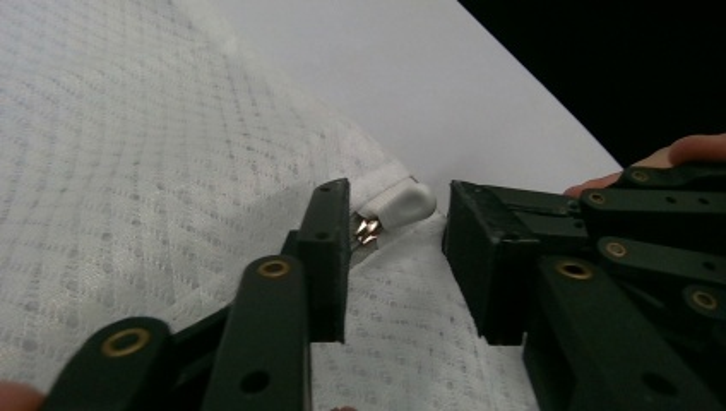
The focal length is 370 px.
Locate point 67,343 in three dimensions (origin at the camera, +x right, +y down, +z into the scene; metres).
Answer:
(-0.078, 0.036, 0.097)

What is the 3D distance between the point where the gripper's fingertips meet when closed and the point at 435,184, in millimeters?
97

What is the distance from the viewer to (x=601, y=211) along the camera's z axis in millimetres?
124

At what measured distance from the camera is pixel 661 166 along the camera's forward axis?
0.148 m

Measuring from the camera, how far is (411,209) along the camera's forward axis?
14.6cm

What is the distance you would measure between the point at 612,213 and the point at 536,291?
0.075 m

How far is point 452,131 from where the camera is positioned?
0.236 metres

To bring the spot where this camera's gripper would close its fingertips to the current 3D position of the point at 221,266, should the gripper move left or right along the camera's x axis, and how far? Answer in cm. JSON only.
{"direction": "left", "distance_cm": 5.6}

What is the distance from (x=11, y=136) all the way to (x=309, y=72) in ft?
0.411

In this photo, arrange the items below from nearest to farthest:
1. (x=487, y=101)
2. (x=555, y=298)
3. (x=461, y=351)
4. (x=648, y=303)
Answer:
(x=555, y=298)
(x=648, y=303)
(x=461, y=351)
(x=487, y=101)

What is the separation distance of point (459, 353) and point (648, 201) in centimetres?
8.9

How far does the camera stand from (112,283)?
0.354ft

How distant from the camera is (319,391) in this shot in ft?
0.367

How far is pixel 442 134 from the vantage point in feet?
0.750

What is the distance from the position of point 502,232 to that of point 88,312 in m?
0.111

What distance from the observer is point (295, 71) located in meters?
0.192

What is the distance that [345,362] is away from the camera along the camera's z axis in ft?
0.436

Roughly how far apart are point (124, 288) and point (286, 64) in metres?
0.132

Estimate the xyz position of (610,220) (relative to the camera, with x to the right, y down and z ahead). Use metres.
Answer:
(0.084, 0.005, 0.125)

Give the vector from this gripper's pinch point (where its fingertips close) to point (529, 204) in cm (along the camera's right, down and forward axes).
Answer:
(3.7, -0.2, -0.7)

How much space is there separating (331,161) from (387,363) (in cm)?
8.7

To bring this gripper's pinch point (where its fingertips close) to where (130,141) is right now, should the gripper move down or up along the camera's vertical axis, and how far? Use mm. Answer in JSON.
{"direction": "up", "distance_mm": 25}

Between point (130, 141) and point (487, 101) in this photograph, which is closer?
point (130, 141)

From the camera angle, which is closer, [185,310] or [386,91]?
[185,310]

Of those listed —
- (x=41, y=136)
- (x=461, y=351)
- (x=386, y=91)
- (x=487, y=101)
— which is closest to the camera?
(x=41, y=136)

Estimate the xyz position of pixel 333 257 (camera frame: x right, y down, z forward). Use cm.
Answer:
(-0.6, 1.1, 7.6)
